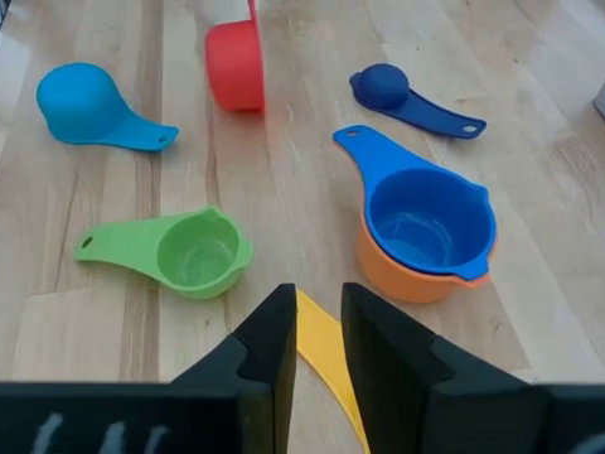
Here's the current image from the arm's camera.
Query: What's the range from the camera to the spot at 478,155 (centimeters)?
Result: ~36.3 cm.
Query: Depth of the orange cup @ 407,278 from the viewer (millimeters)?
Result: ~248 mm.
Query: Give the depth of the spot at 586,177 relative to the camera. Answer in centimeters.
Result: ~35.7 cm.
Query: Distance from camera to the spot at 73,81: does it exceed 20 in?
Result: No.
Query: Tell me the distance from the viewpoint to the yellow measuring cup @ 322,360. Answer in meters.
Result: ~0.255 m.
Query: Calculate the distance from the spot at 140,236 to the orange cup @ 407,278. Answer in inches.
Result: ~6.9 in.
